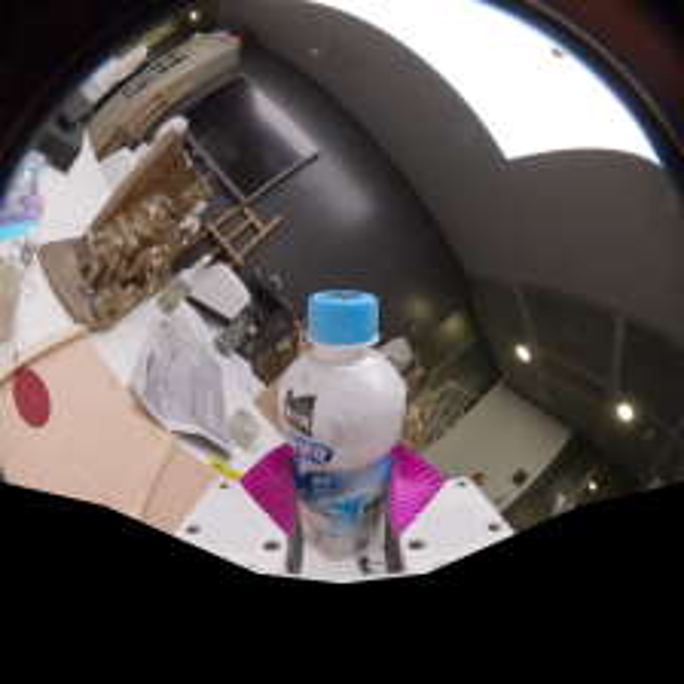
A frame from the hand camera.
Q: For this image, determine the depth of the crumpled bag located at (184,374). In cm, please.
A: approximately 57.7cm
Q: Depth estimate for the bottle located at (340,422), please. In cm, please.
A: approximately 9.2cm
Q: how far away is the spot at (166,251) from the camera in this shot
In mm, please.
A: approximately 519mm
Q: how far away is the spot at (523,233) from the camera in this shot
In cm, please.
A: approximately 163.6cm
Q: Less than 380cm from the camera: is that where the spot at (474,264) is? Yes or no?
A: yes
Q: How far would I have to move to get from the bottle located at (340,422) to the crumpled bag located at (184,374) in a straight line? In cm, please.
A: approximately 62.8cm
